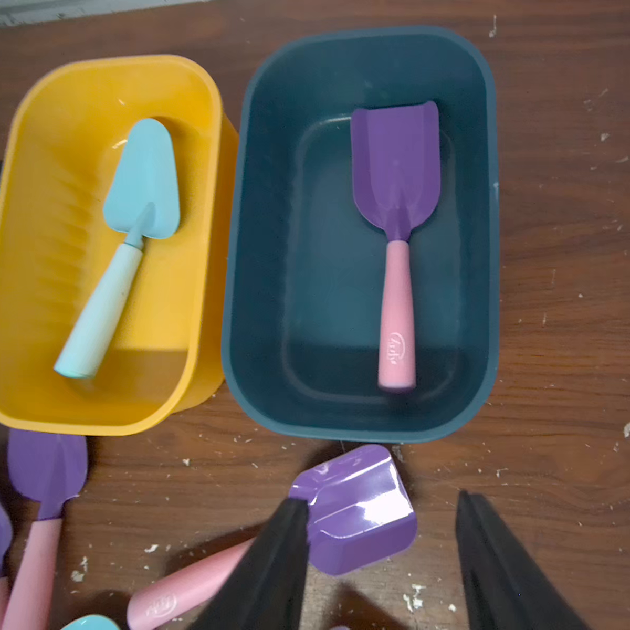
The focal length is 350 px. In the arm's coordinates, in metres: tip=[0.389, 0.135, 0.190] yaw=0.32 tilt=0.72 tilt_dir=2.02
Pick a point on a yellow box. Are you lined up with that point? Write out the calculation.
Yellow box: pixel (25, 306)
Going straight down, the gripper lands at: (395, 451)
Offset right in the picture ≈ -0.269 m
Offset up in the picture ≈ 0.094 m
Picture right, in the arm's axes = (cos(yaw), sin(yaw)) = (cos(0.32), sin(0.32)) = (0.949, 0.315)
Picture up, in the arm's axes = (-sin(yaw), cos(yaw)) = (-0.315, 0.949)
Move = offset right × picture right + offset up × picture up = -0.269 × (0.949, 0.315) + 0.094 × (-0.315, 0.949) = (-0.285, 0.004) m
New position = tip + move = (0.389, 0.135) + (-0.285, 0.004) = (0.104, 0.139) m
Length of the move = √((-0.285)² + 0.004²) = 0.285 m
Lined up (within 0.02 m)? 0.285 ≥ 0.02, so no
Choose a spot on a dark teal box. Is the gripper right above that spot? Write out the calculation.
Dark teal box: pixel (265, 283)
Going straight down, the gripper lands at: (395, 451)
Offset right in the picture ≈ -0.093 m
Offset up in the picture ≈ 0.112 m
Picture right, in the arm's axes = (cos(yaw), sin(yaw)) = (cos(0.32), sin(0.32)) = (0.949, 0.315)
Picture up, in the arm's axes = (-sin(yaw), cos(yaw)) = (-0.315, 0.949)
Move = offset right × picture right + offset up × picture up = -0.093 × (0.949, 0.315) + 0.112 × (-0.315, 0.949) = (-0.124, 0.077) m
New position = tip + move = (0.389, 0.135) + (-0.124, 0.077) = (0.265, 0.212) m
Length of the move = √((-0.124)² + 0.077²) = 0.146 m
Lined up (within 0.02 m)? 0.146 ≥ 0.02, so no
